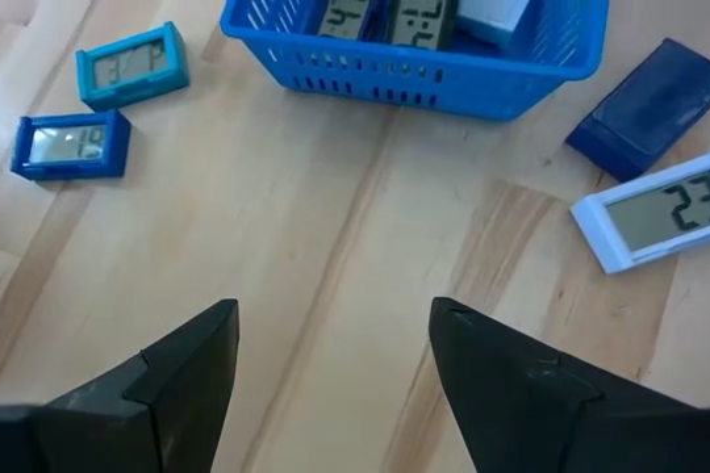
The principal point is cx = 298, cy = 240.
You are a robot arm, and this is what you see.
Q: Report the 3D vector pointing from the gripper's fingertips to the small white clock. Axes: x right, y down, z forward. Units: millimeters.
A: (139, -29, 70)
